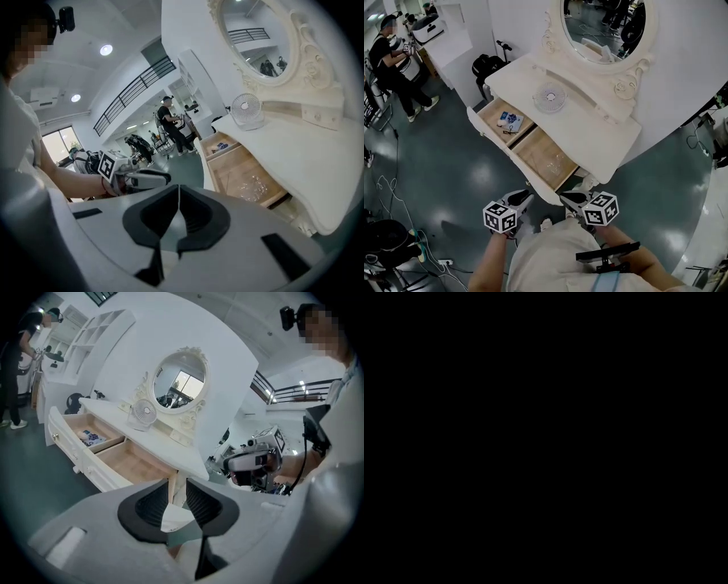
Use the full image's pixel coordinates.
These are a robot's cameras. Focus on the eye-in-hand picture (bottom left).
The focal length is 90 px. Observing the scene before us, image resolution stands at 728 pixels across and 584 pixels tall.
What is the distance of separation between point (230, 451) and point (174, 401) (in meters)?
3.82

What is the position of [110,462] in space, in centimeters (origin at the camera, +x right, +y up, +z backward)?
(-31.6, -11.6, -31.2)

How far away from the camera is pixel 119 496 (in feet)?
0.19

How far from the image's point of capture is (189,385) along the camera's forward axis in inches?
29.64

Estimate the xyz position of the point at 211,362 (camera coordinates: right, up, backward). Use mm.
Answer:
(300, 711, -651)

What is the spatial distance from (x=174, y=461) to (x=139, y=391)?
0.72 m

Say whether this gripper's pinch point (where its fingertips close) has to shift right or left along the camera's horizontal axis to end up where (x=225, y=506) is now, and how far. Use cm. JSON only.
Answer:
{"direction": "right", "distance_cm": 2.5}

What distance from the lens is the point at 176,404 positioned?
2.567 feet

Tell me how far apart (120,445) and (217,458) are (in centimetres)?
408.5

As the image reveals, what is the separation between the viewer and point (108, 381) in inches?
28.44

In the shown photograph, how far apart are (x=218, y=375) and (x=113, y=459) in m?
1.04

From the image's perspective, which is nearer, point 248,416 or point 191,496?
point 191,496

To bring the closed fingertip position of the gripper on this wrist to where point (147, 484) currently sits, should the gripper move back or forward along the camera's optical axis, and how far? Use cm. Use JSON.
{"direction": "back", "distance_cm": 2.5}

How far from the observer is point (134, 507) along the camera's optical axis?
0.158 ft

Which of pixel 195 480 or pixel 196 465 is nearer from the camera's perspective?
pixel 195 480

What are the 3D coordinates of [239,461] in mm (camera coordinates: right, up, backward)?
(120, -50, -154)

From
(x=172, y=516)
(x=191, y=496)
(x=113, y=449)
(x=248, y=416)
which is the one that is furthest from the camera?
(x=248, y=416)

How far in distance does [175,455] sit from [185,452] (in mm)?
140

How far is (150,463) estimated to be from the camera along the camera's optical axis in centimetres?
48.1

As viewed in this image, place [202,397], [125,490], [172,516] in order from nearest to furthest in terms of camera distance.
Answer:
1. [125,490]
2. [172,516]
3. [202,397]

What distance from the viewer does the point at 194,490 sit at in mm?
90

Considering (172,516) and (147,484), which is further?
(172,516)

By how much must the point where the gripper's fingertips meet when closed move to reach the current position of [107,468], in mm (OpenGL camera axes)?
(-222, -41, -86)

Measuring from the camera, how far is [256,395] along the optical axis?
7.020 feet

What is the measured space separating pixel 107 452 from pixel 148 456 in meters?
0.23

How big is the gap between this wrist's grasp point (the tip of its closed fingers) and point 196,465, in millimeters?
394

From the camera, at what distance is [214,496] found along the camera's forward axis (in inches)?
2.51
